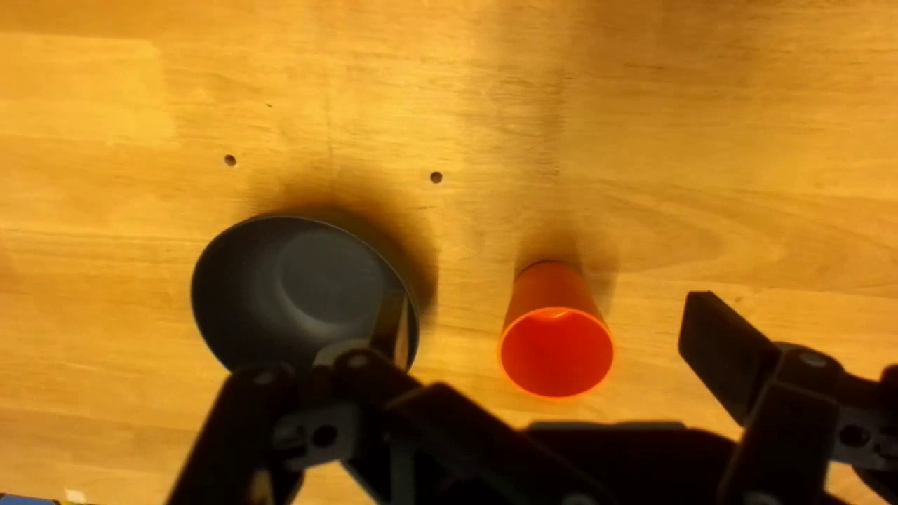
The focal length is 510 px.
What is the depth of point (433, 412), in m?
0.089
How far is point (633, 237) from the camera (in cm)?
39.1
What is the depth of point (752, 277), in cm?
39.5
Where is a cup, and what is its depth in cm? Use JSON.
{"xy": [556, 349], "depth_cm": 38.8}
